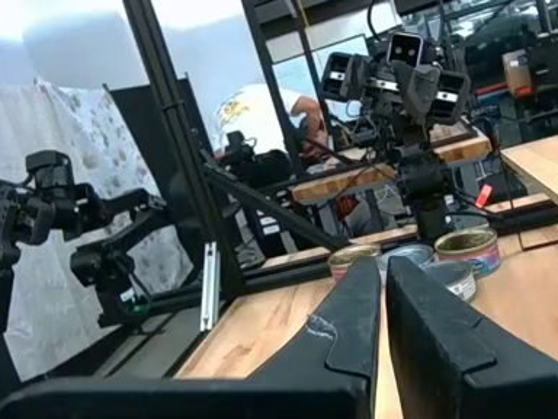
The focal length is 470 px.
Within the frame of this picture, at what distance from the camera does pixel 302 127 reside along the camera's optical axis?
2.23 metres

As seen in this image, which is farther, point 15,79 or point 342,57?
point 15,79

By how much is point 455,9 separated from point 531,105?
108.0cm

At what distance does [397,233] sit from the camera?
0.85 meters

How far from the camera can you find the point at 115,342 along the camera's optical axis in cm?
86.4

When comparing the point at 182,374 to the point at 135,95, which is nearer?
the point at 182,374

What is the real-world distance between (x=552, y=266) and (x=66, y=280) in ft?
9.50

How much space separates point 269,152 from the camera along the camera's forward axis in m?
2.22

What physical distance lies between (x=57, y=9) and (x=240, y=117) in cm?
227.4

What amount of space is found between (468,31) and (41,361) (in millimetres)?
3750

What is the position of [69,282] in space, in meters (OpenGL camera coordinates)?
(-1.215, -0.429, -2.977)

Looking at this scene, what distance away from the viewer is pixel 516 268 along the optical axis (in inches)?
22.89

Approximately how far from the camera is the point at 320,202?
193.6cm

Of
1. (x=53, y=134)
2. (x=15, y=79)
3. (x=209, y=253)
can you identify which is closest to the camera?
(x=209, y=253)

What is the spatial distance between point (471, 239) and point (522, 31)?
3.67 m

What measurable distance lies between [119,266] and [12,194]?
0.22 meters

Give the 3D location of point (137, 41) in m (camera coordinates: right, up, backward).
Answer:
(-0.216, 0.261, -0.765)

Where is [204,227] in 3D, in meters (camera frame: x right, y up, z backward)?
(-0.122, -0.030, -0.825)

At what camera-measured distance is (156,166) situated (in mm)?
4151

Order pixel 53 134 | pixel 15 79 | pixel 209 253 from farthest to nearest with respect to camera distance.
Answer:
pixel 15 79, pixel 53 134, pixel 209 253

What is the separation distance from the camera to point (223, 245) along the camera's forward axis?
2.721 ft

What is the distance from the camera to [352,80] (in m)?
0.59

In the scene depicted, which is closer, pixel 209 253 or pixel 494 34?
pixel 209 253
